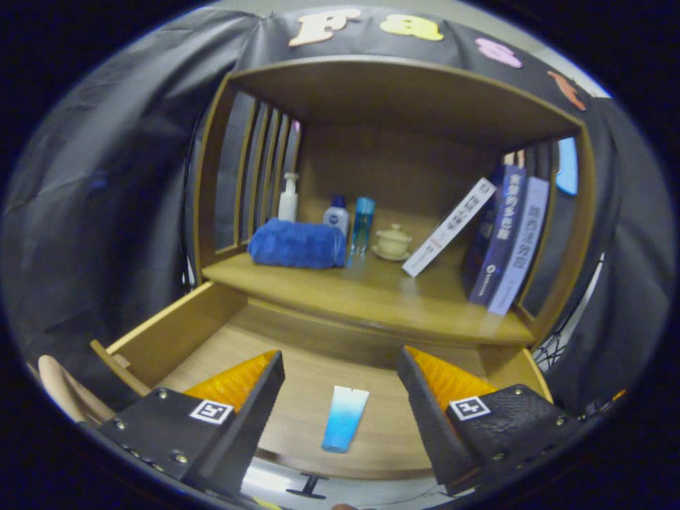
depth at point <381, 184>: 0.54m.
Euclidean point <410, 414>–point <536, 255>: 0.33m.
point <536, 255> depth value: 0.27m.
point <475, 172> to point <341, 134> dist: 0.35m.
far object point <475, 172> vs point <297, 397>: Point <475, 172>.
